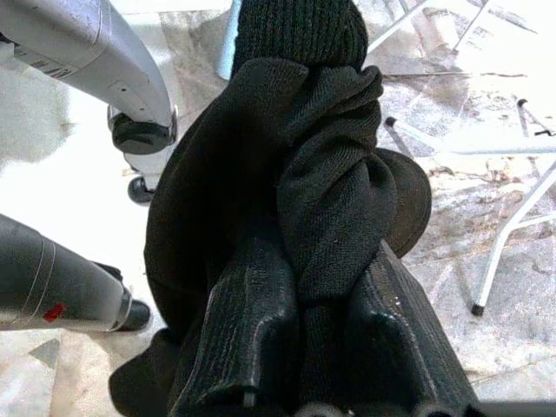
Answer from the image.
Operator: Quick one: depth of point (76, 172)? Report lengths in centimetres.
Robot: 85.1cm
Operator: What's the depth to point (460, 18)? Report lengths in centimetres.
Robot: 129.3cm
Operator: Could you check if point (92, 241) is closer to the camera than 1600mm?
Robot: Yes
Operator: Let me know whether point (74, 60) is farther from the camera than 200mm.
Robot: Yes
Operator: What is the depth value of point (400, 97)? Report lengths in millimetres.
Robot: 1105mm
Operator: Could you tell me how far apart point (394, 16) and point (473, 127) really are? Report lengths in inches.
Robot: 18.6in
